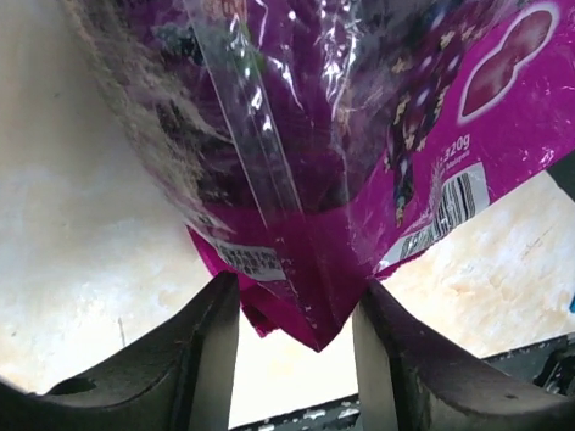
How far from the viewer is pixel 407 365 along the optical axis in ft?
0.251

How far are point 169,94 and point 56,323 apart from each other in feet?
0.327

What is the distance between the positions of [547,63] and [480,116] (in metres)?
0.027

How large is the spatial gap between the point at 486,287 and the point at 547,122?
0.181 meters

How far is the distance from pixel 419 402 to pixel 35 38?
4.26 inches

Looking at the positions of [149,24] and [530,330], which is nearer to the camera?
[149,24]

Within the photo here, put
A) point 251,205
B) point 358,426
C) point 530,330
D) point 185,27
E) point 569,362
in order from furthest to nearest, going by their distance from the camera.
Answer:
point 569,362 > point 530,330 > point 358,426 > point 251,205 > point 185,27

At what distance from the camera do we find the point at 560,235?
34.3 cm

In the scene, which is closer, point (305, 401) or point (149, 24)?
point (149, 24)

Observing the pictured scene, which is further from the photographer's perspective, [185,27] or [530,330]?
[530,330]

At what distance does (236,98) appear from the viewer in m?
0.085

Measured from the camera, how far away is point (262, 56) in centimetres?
8.3

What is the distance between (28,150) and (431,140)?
9.8cm

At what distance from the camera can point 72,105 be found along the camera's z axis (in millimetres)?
128

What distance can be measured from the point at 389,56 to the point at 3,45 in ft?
0.270

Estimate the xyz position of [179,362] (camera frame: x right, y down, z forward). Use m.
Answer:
(-0.016, 0.022, 0.079)

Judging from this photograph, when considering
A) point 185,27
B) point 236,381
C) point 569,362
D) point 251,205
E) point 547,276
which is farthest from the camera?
point 569,362

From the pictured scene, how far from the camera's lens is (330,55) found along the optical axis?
0.089 meters

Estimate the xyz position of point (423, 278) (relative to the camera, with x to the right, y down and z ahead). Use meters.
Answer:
(0.069, 0.032, 0.266)

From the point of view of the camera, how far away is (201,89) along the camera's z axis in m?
0.083

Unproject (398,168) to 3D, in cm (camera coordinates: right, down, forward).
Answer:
(2.5, -1.0, 11.7)

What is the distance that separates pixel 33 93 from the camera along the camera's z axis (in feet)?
0.398

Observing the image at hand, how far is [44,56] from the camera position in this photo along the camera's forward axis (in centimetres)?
11.9
